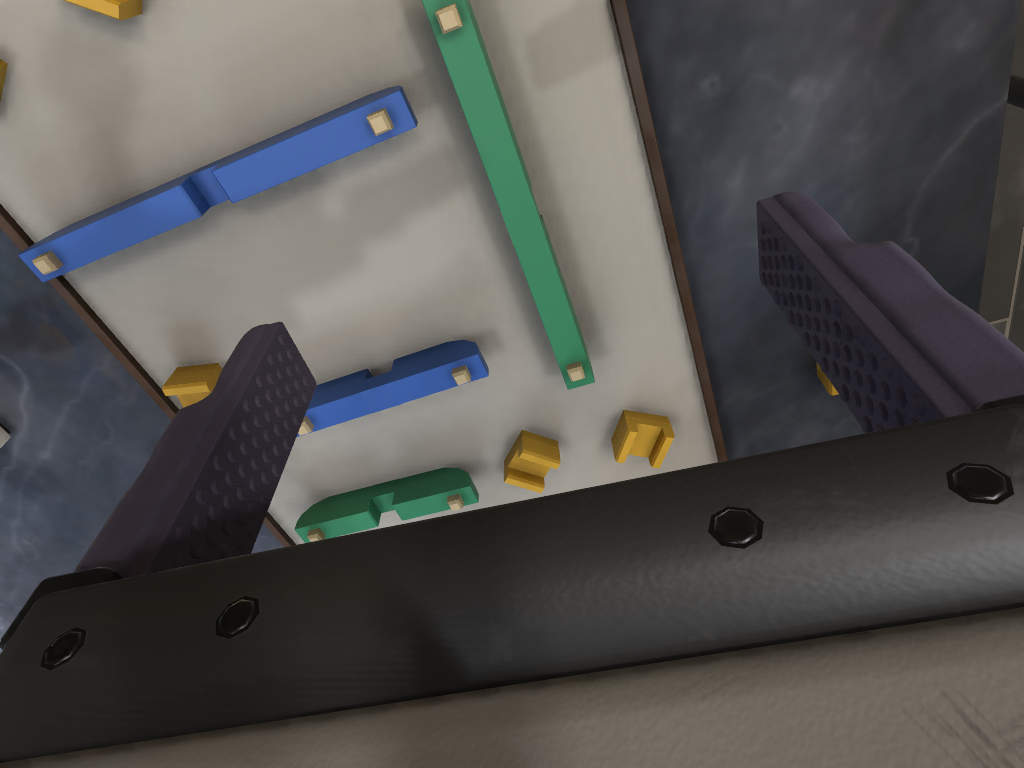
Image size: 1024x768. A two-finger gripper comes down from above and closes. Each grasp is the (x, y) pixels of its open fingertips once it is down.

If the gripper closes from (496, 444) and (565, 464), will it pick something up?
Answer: Yes

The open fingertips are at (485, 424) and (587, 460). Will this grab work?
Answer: Yes

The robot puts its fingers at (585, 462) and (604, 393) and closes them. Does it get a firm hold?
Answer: No

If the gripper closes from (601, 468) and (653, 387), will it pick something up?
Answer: Yes

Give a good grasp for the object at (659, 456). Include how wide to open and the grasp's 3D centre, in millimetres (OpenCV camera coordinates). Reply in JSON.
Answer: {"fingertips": [[600, 426], [677, 439]], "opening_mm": 52, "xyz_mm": [81, 31, 408]}

